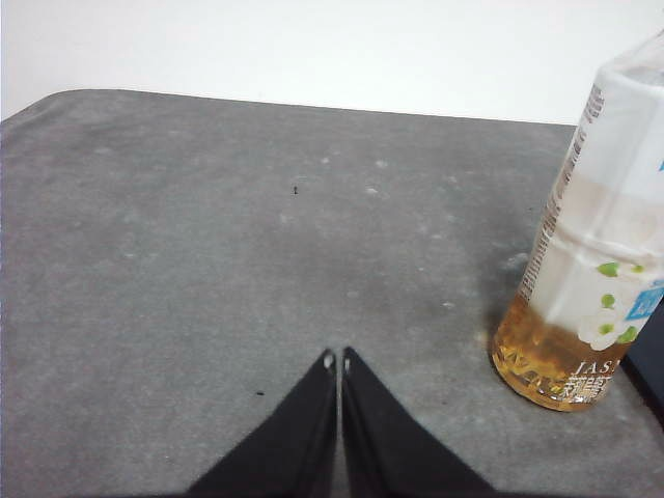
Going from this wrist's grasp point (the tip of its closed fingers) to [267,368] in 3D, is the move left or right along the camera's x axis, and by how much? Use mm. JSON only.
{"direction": "left", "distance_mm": 43}

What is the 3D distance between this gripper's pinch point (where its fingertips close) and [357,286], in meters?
0.219

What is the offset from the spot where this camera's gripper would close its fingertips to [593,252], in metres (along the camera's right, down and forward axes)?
(0.111, -0.028, 0.085)

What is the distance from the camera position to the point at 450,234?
413 millimetres

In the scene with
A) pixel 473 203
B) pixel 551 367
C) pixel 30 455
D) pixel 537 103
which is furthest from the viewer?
pixel 537 103

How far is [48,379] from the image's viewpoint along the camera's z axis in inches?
9.99

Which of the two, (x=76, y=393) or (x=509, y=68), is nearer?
(x=76, y=393)

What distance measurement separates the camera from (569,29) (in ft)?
2.050

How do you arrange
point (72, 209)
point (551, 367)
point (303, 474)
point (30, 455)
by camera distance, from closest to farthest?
point (303, 474), point (30, 455), point (551, 367), point (72, 209)

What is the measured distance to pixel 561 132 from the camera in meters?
0.672

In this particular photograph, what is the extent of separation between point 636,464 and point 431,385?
0.107m

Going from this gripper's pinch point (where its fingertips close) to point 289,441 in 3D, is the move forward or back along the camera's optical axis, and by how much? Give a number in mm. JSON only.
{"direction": "back", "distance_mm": 44}

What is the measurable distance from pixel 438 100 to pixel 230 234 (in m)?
0.425

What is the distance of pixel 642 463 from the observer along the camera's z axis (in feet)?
0.778

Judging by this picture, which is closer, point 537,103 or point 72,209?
point 72,209

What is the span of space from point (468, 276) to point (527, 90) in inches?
16.92

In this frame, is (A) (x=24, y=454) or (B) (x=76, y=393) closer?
(A) (x=24, y=454)

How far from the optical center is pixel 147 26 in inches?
24.58

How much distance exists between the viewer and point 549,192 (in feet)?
1.642

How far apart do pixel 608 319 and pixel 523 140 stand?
466 mm

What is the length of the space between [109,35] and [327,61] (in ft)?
0.957

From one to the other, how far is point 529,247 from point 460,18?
1.210 feet

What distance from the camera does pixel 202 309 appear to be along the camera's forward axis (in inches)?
12.14

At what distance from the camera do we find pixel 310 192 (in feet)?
1.508

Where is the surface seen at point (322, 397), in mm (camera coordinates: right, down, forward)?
(-4, 30, 94)

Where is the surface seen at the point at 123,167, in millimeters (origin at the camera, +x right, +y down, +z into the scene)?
(-215, -82, 471)

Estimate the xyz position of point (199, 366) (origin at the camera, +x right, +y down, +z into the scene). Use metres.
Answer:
(-0.080, 0.067, 0.269)
